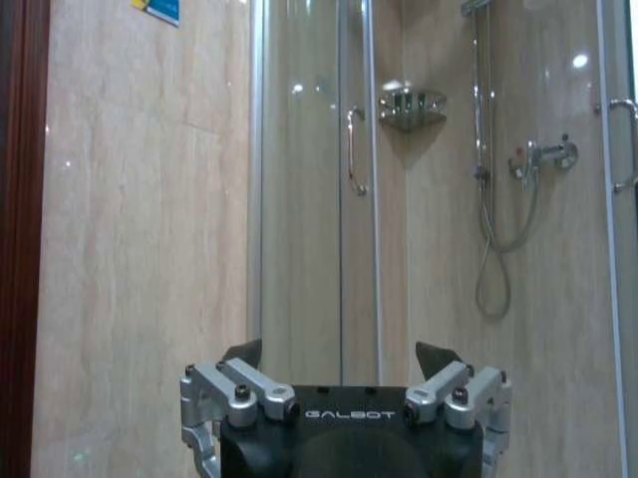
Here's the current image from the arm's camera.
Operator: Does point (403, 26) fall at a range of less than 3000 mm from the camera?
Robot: yes
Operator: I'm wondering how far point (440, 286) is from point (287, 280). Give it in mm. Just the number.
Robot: 776
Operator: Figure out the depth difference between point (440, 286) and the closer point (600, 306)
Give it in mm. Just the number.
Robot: 370
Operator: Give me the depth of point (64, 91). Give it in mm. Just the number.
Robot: 714
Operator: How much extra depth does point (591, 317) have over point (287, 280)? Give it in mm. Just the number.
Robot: 149
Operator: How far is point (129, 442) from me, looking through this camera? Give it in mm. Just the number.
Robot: 748
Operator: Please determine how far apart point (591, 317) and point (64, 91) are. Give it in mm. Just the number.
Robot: 1514
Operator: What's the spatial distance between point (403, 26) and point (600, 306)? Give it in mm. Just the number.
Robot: 1217
